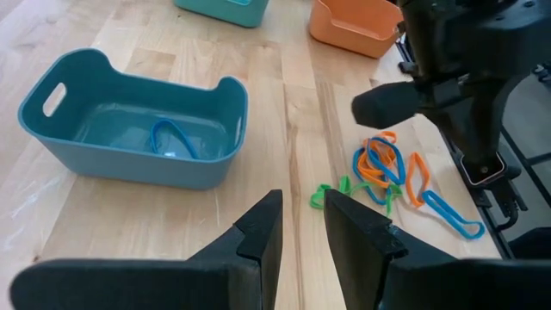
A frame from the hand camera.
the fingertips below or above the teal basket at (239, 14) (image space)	Below.
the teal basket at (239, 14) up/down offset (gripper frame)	0.114 metres up.
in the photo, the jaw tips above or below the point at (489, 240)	Above.
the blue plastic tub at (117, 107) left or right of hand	Left.
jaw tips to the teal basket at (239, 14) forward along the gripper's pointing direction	0.359 metres.
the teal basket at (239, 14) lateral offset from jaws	0.067 metres left.
